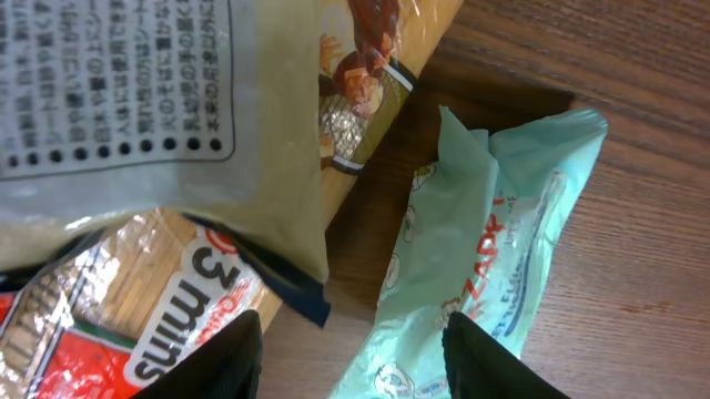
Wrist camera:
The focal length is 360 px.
Along the camera's viewing axis, point (302, 279) is 2.5 inches out.
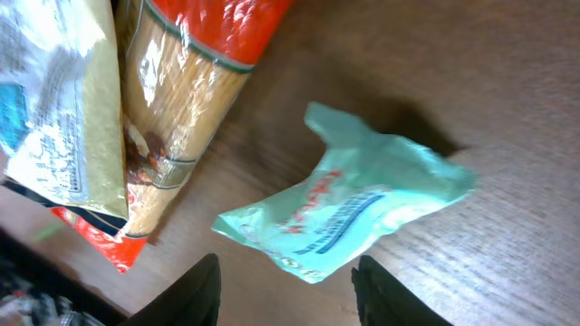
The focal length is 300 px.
Along the camera's viewing axis, point (401, 148) is 4.9 inches out.
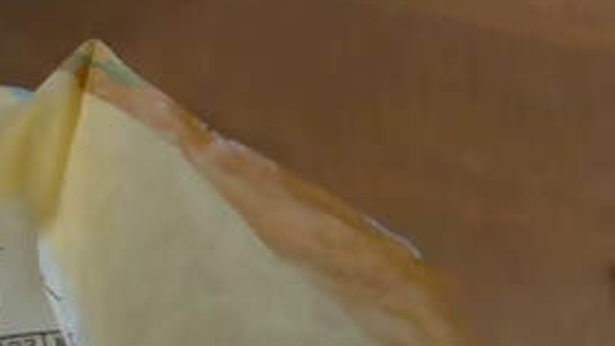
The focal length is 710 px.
Along the camera's viewing axis, point (456, 303) is 13.2 inches out.
